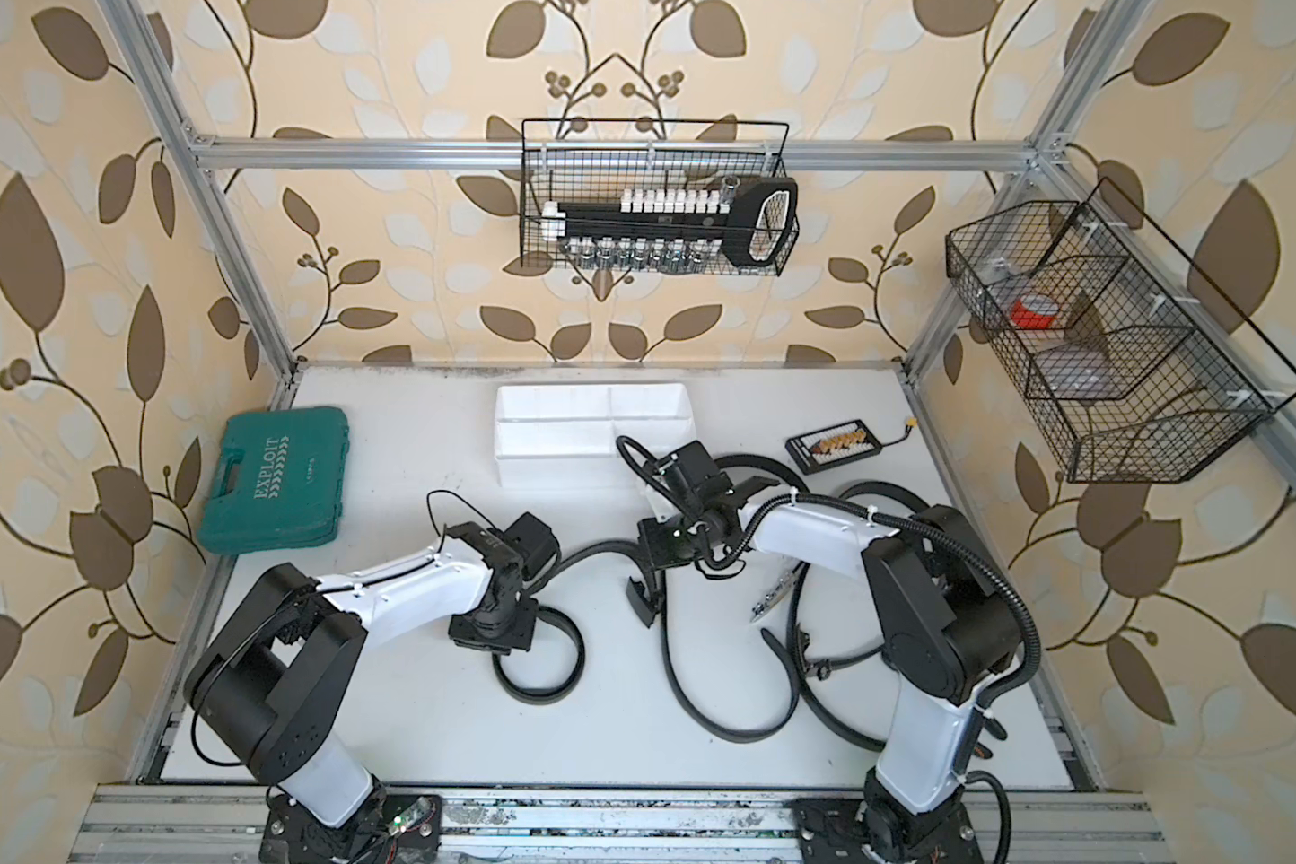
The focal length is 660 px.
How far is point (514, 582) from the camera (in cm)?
67.7
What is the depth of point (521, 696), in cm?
82.6
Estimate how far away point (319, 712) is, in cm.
46.4
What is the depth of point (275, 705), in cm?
45.0
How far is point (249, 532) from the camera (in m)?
0.950
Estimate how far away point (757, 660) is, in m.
0.886
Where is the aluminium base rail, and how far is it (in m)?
(490, 837), 0.765 m
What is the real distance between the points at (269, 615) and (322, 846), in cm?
37.2
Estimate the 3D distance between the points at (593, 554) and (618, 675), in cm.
17.9
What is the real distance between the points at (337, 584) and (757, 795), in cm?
58.1
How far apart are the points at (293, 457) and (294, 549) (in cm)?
14.5
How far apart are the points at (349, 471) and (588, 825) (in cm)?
63.5
